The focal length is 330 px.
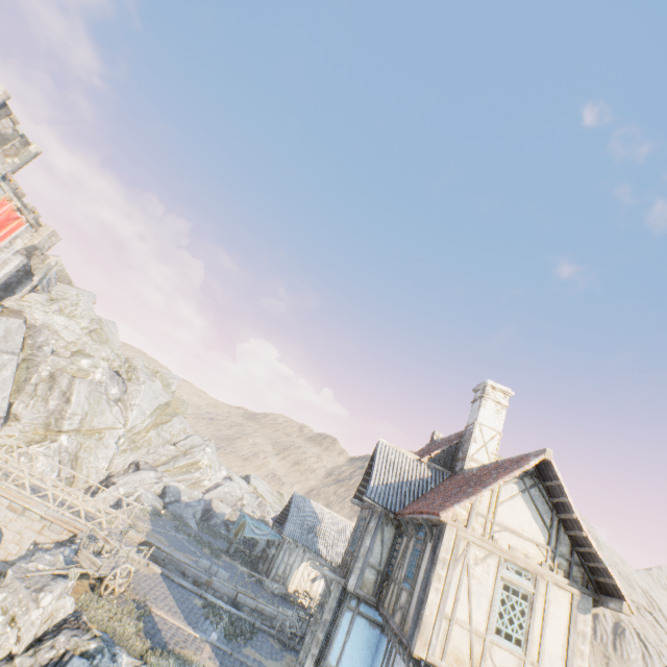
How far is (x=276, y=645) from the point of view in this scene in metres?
15.7

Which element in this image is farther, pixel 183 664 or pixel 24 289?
pixel 24 289

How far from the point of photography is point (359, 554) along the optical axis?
42.0ft

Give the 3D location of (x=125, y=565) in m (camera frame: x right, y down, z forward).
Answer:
(-7.77, 8.66, 12.46)

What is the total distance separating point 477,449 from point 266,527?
19333 millimetres

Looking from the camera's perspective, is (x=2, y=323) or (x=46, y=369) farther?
(x=46, y=369)

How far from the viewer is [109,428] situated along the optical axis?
34688 mm

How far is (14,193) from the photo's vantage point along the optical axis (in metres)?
22.8

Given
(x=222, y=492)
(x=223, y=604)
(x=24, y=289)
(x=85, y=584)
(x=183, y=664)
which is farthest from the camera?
(x=222, y=492)

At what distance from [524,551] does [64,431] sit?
124 feet

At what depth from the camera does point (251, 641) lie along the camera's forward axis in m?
14.8

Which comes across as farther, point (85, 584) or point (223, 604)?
point (223, 604)

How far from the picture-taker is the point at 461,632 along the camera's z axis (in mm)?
8336

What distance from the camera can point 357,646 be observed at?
12.0 metres

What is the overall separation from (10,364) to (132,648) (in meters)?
30.4

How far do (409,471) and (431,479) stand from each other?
114 cm

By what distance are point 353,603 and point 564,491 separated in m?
8.70

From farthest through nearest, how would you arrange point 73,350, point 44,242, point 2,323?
1. point 73,350
2. point 2,323
3. point 44,242

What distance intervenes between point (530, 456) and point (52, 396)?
39.6 meters

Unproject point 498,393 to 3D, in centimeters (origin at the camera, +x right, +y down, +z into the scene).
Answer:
(837, 304, 1691)

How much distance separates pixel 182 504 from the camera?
32812mm

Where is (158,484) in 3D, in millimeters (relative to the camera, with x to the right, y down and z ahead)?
(-17666, 15240, 33750)

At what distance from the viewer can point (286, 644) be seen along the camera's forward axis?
1627cm
